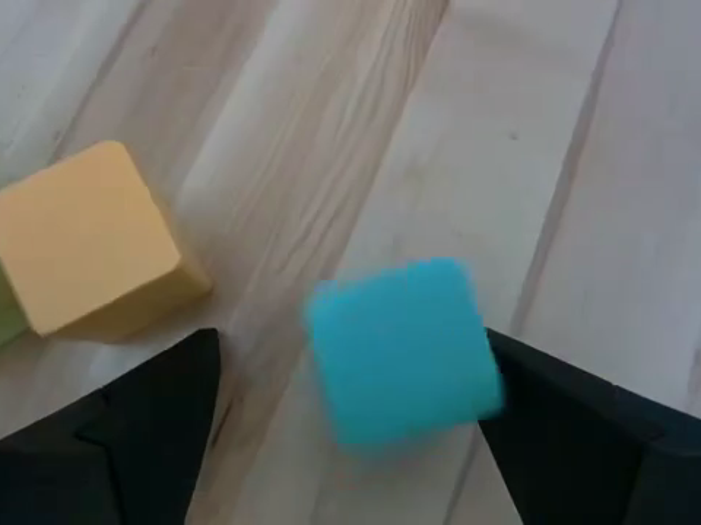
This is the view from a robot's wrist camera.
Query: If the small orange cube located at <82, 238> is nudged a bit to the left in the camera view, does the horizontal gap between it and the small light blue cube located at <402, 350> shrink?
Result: no
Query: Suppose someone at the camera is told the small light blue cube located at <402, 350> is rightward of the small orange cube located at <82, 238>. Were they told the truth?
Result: yes
